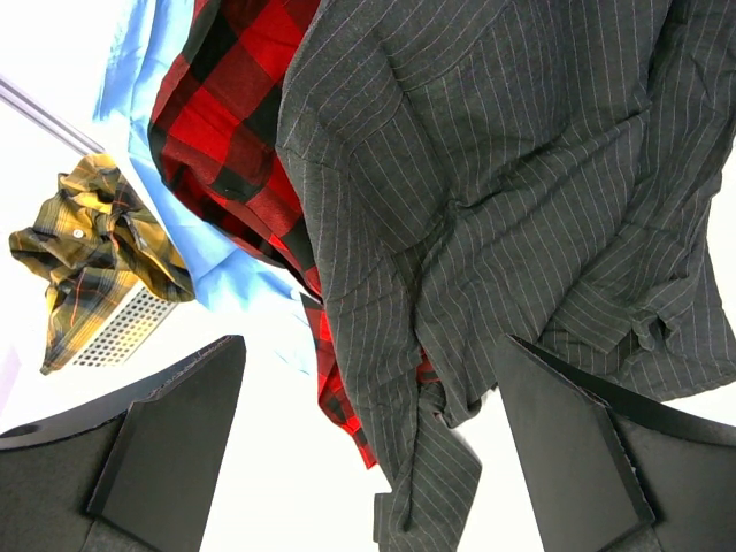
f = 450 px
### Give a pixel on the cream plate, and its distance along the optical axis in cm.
Not found

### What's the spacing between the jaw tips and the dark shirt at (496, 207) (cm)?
30.4

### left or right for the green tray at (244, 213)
Green tray not found

